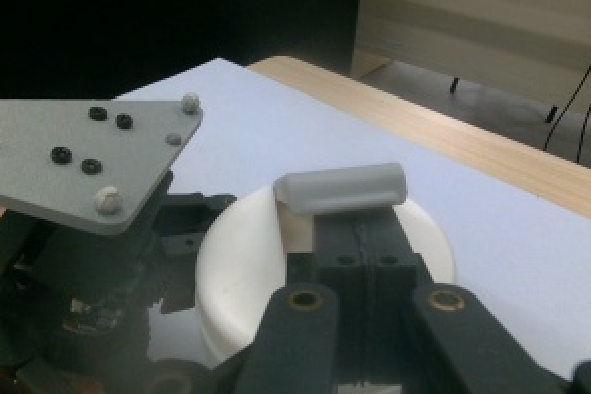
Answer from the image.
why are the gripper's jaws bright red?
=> they're not red, they're dark grey or black
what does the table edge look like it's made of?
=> It looks like light-coloured wood or a wood-effect laminate.
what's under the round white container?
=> a pale sheet laid on a table
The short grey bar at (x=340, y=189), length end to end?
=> 0.028 m.
